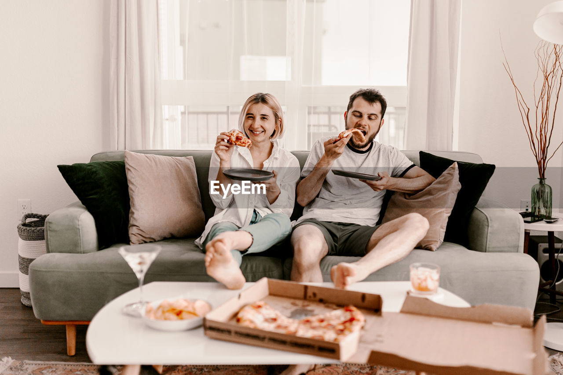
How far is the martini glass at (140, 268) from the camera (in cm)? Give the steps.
Opposite edges: (142, 244), (126, 314)
Physical span ≈ 19.9 cm
Span in pixels = √((142 − 126)² + (314 − 244)²) = 72 px
Focal length ≈ 420 px
Distance = focal length × physical span / span in pixels = 420 × 19.9 / 72 = 116.1 cm
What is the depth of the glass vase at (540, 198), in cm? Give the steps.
Opposite edges: (542, 178), (541, 218)
Physical span ≈ 21.7 cm
Span in pixels = √((542 − 541)² + (218 − 178)²) = 40 px
Distance = focal length × physical span / span in pixels = 420 × 21.7 / 40 = 227.8 cm
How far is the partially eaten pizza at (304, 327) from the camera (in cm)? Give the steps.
Opposite edges: (235, 317), (364, 324)
Physical span ≈ 30.2 cm
Span in pixels = √((364 − 235)² + (324 − 317)²) = 129 px
Distance = focal length × physical span / span in pixels = 420 × 30.2 / 129 = 98.3 cm
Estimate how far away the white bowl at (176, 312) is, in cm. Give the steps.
Opposite edges: (141, 311), (209, 311)
Physical span ≈ 16.3 cm
Span in pixels = 209 − 141 = 68 px
Distance = focal length × physical span / span in pixels = 420 × 16.3 / 68 = 100.7 cm
